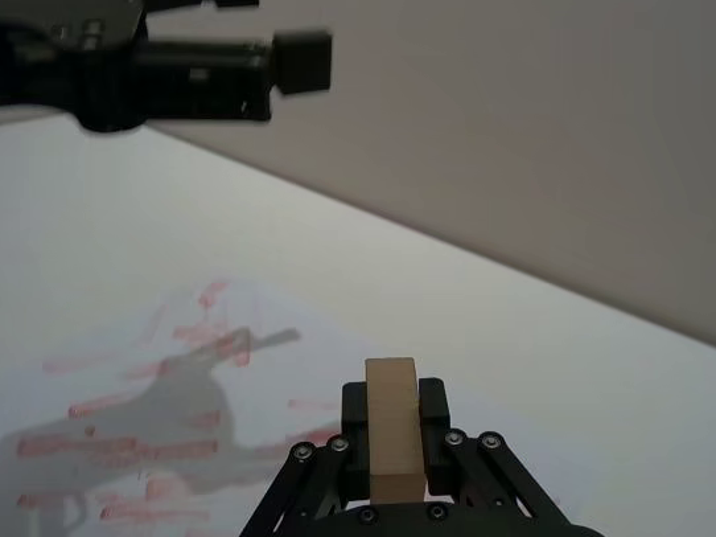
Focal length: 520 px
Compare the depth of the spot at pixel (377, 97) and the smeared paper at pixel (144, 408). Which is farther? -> The spot at pixel (377, 97).
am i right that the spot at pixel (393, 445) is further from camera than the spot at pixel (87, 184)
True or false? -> False.
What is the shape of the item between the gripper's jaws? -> It is a rectangular block.
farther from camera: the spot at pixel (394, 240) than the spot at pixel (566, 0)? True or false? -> True.
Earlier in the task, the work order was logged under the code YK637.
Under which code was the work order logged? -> YK637
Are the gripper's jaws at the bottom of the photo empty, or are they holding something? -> They are holding a tan block.
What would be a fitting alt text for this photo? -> A black robot gripper holds a tan block above a white surface with red-marked paper, while another black device hangs at the upper left.
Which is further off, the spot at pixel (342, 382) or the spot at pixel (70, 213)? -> The spot at pixel (70, 213).
